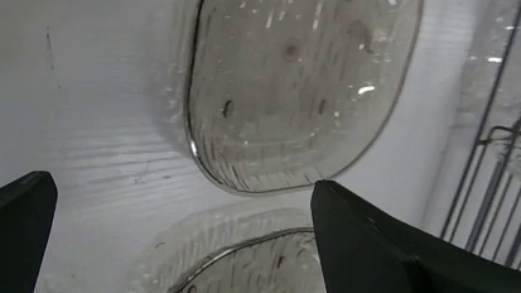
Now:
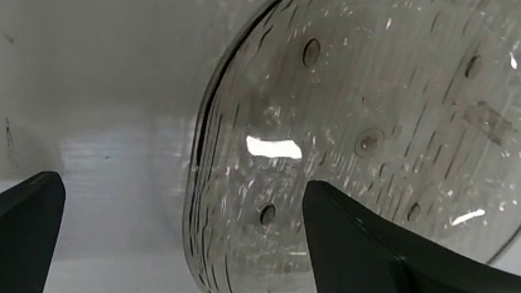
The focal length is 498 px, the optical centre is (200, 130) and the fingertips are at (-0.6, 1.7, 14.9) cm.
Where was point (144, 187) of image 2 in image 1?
[144, 84]
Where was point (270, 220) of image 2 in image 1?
[230, 113]
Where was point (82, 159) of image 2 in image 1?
[101, 62]
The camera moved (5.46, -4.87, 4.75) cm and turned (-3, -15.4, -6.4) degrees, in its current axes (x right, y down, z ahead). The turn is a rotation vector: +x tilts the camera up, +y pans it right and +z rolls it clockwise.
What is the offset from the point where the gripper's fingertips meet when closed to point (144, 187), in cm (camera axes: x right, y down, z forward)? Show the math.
Match in image 1: (144, 84)
Lens distortion: small
Corrected for the turn = (144, 84) rotated by (3, 15.4, 6.4) degrees = (286, 59)
Parallax in x = 286 - 144 = 142 px
Pixels from centre = 286 - 200 = 86 px
Depth = (focal length * move right - pixels from centre * move ahead) / parallax = (498 * 5.46 - 86 * 4.75) / 142 = (2719.08 - 408.5) / 142 = 2310.58 / 142 = 16.3 cm
Right of the camera = (x - centre x) * depth / focal length = (144 - 200) * 16.3 / 498 = -1.8 cm
Down from the camera = (y - centre y) * depth / focal length = (187 - 130) * 16.3 / 498 = 1.9 cm
Offset = (right, down, depth) - fingertips = (-1.8, 1.9, 16.3) - (-0.6, 1.7, 14.9) = (-1.2, 0.2, 1.4) cm
Between the fingers? maybe
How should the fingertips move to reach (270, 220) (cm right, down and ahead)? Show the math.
Match in image 1: (230, 113)
Lens distortion: small
Corrected for the turn = (230, 113) rotated by (3, 15.4, 6.4) degrees = (373, 97)
Parallax in y = 97 - 220 = -123 px
Pixels from centre = 97 - 130 = -33 px
Depth = (focal length * move down - pixels from centre * move ahead) / parallax = (498 * (-4.87) - (-33) * 4.75) / (-123) = (-2425.26 - (-156.75)) / (-123) = -2268.51 / (-123) = 18.4 cm
Right of the camera = (x - centre x) * depth / focal length = (270 - 200) * 18.4 / 498 = 2.6 cm
Down from the camera = (y - centre y) * depth / focal length = (220 - 130) * 18.4 / 498 = 3.3 cm
Offset = (right, down, depth) - fingertips = (2.6, 3.3, 18.4) - (-0.6, 1.7, 14.9) = (3.2, 1.6, 3.5) cm
Between the fingers? no
